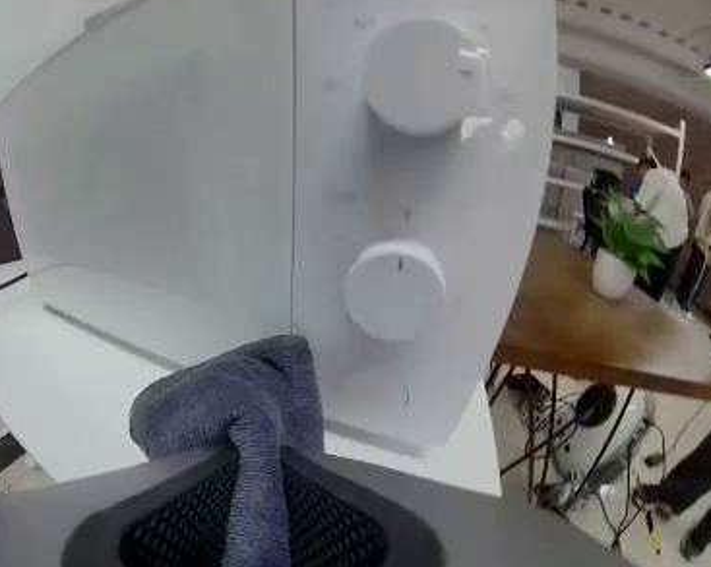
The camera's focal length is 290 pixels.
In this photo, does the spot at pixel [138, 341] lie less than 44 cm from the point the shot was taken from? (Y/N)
Y.
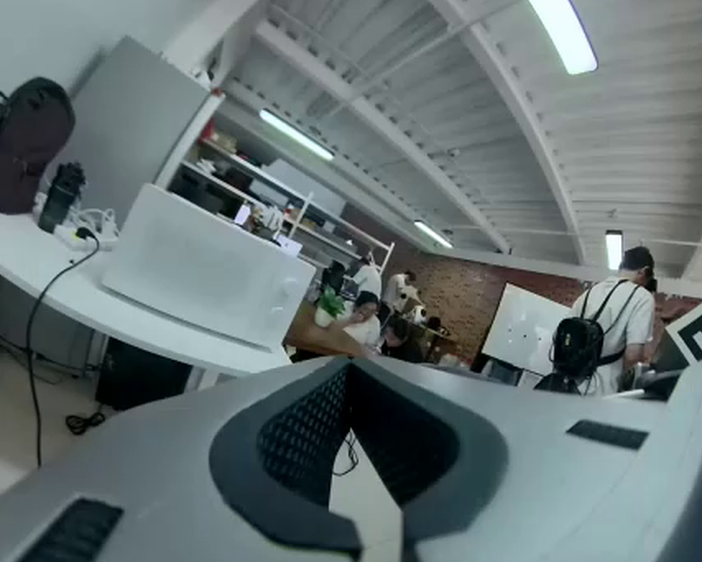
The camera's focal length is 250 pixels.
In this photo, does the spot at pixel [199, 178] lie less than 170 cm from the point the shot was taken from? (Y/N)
N.
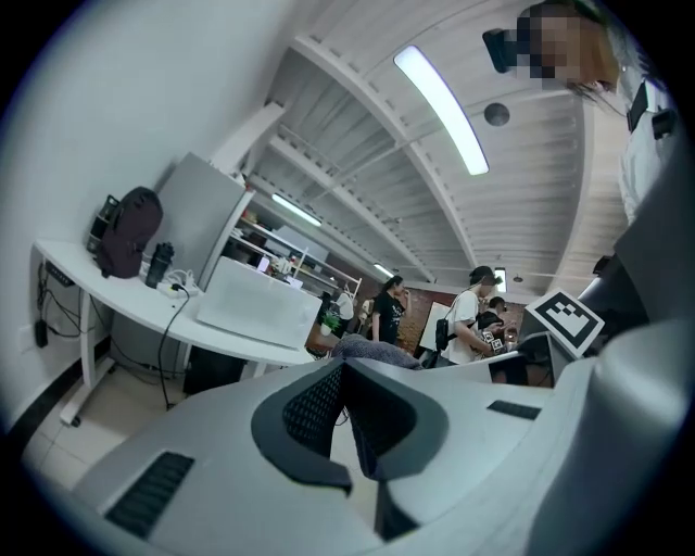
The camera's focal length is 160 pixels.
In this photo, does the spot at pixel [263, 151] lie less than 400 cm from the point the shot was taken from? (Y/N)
Y.
